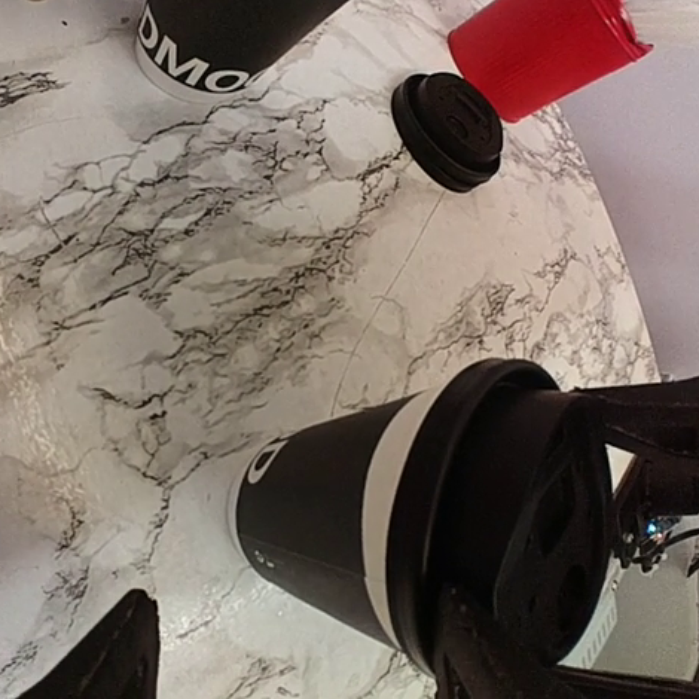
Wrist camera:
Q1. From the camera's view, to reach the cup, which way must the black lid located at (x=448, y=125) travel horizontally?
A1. left

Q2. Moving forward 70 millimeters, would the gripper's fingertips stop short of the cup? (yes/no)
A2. yes

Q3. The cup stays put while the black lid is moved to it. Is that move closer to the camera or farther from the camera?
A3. closer

